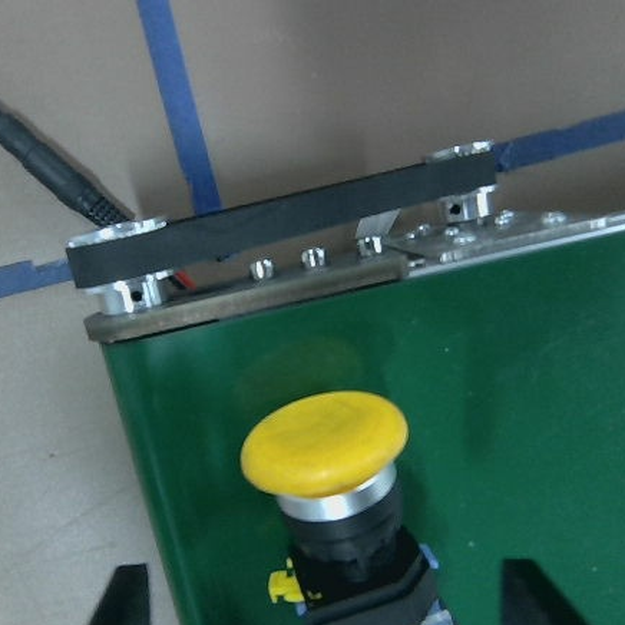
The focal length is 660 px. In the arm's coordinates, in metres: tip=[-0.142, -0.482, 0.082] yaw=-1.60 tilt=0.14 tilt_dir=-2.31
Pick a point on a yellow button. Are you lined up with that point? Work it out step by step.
Yellow button: pixel (327, 443)
Going straight down, the gripper lands at: (317, 574)
Error right in the image ≈ 0.003 m
Error up in the image ≈ 0.034 m
Image right, in the arm's axes = (cos(yaw), sin(yaw)) = (cos(-1.60), sin(-1.60)) = (-0.029, -1.000)
Image up, in the arm's axes = (-sin(yaw), cos(yaw)) = (1.000, -0.029)
Move = error right × image right + error up × image up = 0.003 × (-0.029, -1.000) + 0.034 × (1.000, -0.029) = (0.034, -0.004) m
New position = tip + move = (-0.142, -0.482) + (0.034, -0.004) = (-0.108, -0.486) m
Distance to move = √(0.034² + (-0.004)²) = 0.034 m
Lined up (within 0.02 m)? 0.034 ≥ 0.02, so no
